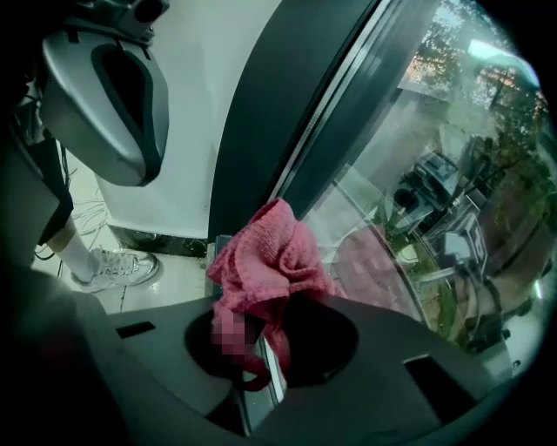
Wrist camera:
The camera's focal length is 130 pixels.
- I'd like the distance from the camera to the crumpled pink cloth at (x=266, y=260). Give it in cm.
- approx. 8.0 cm
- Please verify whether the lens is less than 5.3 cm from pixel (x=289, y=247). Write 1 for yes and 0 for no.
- 0
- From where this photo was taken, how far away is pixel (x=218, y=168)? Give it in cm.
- approx. 18.5 cm
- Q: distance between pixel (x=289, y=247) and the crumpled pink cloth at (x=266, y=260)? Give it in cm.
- approx. 1.8 cm
